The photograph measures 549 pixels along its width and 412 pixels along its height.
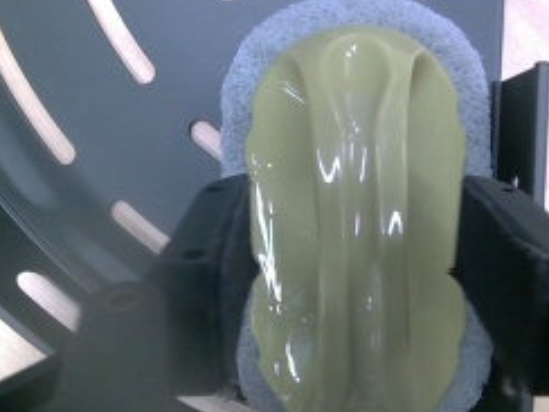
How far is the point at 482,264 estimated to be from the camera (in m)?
0.088

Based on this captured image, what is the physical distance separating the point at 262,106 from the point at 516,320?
6.8 cm

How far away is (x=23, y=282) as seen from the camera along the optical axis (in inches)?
7.43

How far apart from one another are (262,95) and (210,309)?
0.182ft

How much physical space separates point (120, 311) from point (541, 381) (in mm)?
64

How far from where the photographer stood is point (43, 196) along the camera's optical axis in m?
0.179

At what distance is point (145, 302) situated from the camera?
2.71 inches

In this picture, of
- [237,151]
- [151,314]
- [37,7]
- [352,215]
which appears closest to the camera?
[151,314]

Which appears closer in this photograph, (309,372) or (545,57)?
(309,372)

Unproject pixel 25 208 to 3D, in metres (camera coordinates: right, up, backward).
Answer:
(-0.088, -0.001, -0.180)

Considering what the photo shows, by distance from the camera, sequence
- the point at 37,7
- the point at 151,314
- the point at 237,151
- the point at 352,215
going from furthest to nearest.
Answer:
the point at 37,7 → the point at 237,151 → the point at 352,215 → the point at 151,314

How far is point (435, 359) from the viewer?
0.111 meters

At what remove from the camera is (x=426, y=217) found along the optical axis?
0.103 m

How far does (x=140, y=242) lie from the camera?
0.584ft

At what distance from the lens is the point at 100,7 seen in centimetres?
17.0

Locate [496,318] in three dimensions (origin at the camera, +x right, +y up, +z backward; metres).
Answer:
(0.039, -0.020, -0.084)

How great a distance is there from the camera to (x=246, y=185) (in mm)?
104

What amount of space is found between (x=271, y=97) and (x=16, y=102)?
0.114 meters

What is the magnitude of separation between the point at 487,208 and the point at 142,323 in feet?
0.198

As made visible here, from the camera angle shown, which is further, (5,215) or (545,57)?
(5,215)

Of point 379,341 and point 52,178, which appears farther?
point 52,178

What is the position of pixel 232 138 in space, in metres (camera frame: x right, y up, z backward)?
(-0.011, 0.019, -0.135)

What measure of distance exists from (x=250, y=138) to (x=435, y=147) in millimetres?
41
